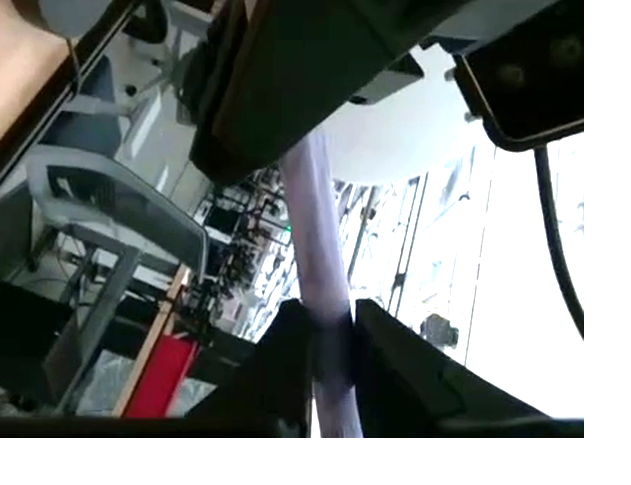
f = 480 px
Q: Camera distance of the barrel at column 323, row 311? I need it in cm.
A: about 9.0 centimetres
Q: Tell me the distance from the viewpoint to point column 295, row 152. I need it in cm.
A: about 8.9 centimetres
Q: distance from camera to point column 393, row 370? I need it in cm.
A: about 7.0 centimetres
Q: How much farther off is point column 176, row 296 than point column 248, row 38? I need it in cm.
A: about 254.6 centimetres
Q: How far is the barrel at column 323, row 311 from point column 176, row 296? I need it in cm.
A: about 265.7 centimetres
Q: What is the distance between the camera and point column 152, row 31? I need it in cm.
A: about 61.8 centimetres
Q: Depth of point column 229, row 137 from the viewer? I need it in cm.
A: about 8.8 centimetres
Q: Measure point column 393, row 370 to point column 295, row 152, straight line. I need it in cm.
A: about 4.2 centimetres
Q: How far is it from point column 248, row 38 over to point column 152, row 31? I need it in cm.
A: about 59.9 centimetres
